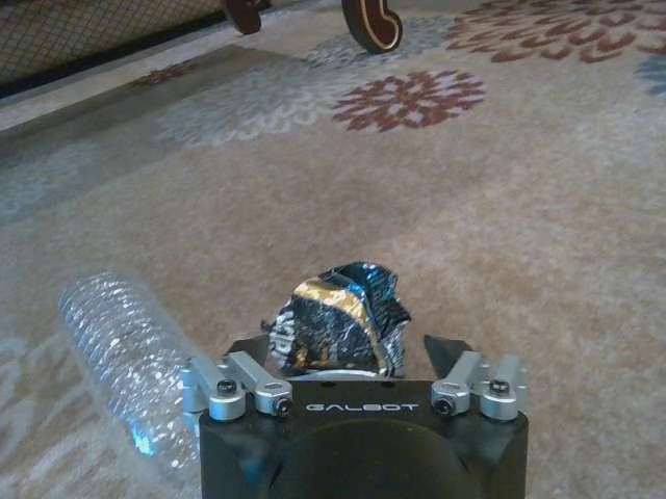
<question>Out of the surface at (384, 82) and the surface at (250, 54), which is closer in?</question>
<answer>The surface at (384, 82).</answer>
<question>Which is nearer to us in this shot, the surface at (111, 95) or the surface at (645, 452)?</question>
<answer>Going with the surface at (645, 452).</answer>
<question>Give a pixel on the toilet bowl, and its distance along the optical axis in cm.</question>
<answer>I don't see the toilet bowl anywhere in the frame.</answer>
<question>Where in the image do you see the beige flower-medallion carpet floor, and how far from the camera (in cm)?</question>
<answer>(500, 239), 31 cm</answer>
